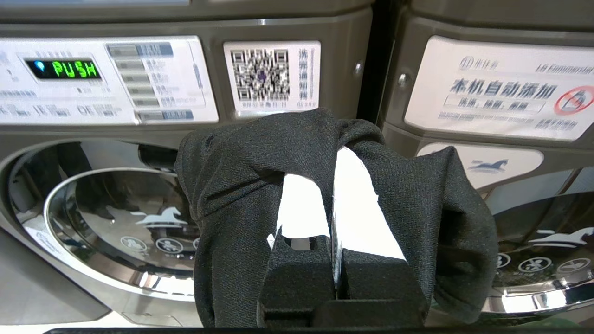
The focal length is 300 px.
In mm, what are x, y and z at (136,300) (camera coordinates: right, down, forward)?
(-438, 360, 813)

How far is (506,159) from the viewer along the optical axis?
383mm

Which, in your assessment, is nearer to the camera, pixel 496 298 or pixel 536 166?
pixel 536 166

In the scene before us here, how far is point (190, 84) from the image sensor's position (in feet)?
1.09

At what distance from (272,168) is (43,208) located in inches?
22.91

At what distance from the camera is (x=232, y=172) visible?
0.448ft

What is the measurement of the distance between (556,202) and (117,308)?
107.1cm

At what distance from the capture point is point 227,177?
0.14 metres

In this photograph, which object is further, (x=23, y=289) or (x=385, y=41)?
(x=23, y=289)

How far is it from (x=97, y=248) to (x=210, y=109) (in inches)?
18.64

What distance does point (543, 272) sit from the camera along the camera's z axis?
610 millimetres

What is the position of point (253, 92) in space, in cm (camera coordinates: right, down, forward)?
(-5.2, -8.6, 34.9)

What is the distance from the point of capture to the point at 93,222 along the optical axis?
562 mm

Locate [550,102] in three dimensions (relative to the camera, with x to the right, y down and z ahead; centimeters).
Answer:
(26.5, -6.8, 31.9)

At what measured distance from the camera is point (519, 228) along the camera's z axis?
506 mm

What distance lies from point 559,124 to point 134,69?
46.4 cm

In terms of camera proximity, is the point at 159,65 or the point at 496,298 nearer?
the point at 159,65

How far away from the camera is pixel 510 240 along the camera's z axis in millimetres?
536

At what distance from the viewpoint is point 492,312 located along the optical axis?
0.70 metres

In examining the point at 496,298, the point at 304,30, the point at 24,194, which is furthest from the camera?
the point at 496,298

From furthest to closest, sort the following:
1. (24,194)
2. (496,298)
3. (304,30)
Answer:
1. (496,298)
2. (24,194)
3. (304,30)

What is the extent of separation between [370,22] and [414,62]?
63 millimetres

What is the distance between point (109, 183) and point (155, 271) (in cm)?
28.9
